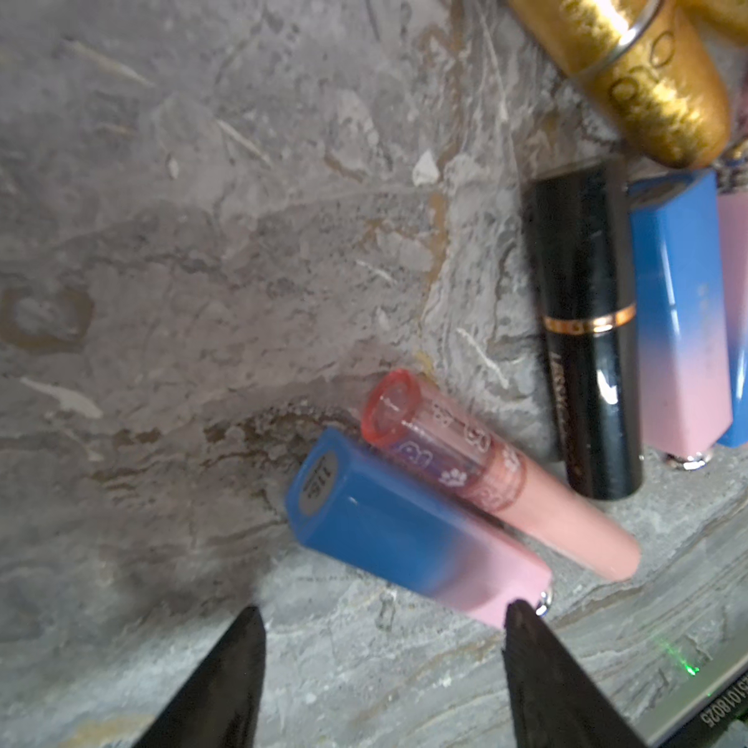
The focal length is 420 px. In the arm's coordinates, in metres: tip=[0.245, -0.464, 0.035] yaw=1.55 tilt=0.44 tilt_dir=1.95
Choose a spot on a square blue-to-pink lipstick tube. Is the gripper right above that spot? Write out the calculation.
Square blue-to-pink lipstick tube: at (414, 545)
Spot straight below the gripper: (359, 567)
Gap right in the picture ≈ 0.007 m
Gap up in the picture ≈ 0.018 m
Picture right, in the arm's axes = (cos(yaw), sin(yaw)) = (cos(1.55), sin(1.55)) = (0.021, 1.000)
Picture up, in the arm's axes = (-sin(yaw), cos(yaw)) = (-1.000, 0.021)
Move = gap right · picture right + gap up · picture up = 0.007 · (0.021, 1.000) + 0.018 · (-1.000, 0.021) = (-0.018, 0.007) m
Target = tip + move = (0.245, -0.464) + (-0.018, 0.007) = (0.227, -0.457) m
Length of the move = √((-0.018)² + 0.007²) = 0.019 m
Lined up (within 0.02 m)? 0.019 < 0.02, so yes
